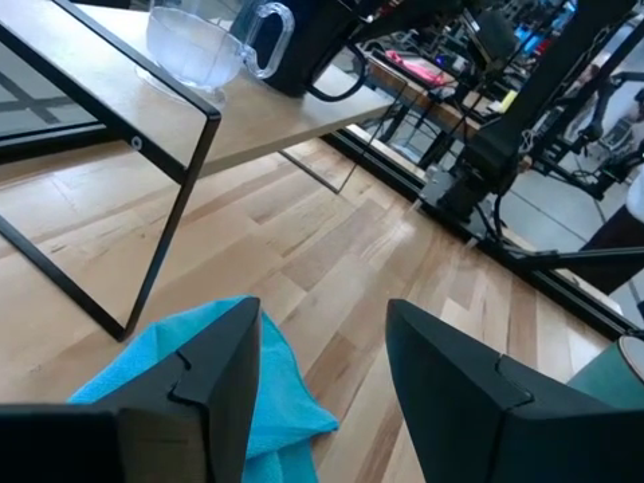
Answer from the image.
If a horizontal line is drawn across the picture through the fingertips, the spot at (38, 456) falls below it.
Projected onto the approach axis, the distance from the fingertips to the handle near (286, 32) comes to 20.3 centimetres.
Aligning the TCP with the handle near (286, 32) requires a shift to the left.
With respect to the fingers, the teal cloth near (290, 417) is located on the left.
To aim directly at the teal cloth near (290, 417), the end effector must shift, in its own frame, down.
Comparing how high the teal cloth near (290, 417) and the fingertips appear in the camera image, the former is lower.
